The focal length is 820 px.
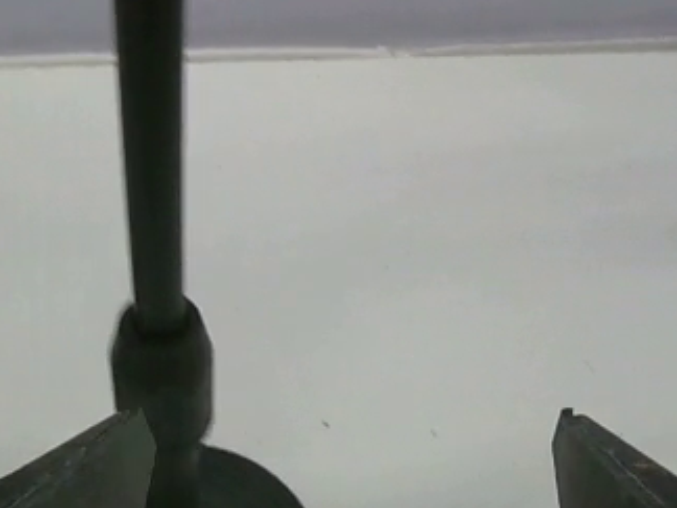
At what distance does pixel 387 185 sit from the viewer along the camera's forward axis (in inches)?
18.42

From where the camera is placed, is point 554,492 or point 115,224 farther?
point 115,224

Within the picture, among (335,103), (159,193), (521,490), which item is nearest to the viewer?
(159,193)

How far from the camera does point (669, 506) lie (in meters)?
0.094

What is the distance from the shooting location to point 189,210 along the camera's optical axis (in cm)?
43.2

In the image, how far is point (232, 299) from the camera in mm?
391

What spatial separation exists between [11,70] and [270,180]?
171mm

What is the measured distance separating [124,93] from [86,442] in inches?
2.28

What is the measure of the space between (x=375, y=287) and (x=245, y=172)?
10.4 cm

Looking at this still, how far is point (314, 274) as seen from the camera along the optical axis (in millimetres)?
410

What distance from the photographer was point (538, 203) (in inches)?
18.66

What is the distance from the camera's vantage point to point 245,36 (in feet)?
1.798

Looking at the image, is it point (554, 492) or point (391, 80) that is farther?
point (391, 80)

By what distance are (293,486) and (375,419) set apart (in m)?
0.049

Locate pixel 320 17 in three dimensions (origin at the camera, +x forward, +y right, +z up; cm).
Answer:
(55.4, -1.1, 15.3)

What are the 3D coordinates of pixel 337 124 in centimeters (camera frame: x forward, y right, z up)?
(50.2, 0.0, 7.7)

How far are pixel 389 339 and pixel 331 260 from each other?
0.187 ft

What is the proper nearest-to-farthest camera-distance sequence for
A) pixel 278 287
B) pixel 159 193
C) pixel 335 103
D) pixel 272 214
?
1. pixel 159 193
2. pixel 278 287
3. pixel 272 214
4. pixel 335 103

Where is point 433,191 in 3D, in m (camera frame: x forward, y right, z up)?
(0.469, 0.054, 0.035)

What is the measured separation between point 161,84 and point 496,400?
0.876 ft

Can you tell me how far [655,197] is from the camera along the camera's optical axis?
0.494m

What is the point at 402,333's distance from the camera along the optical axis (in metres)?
0.390

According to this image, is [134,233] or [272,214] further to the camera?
[272,214]
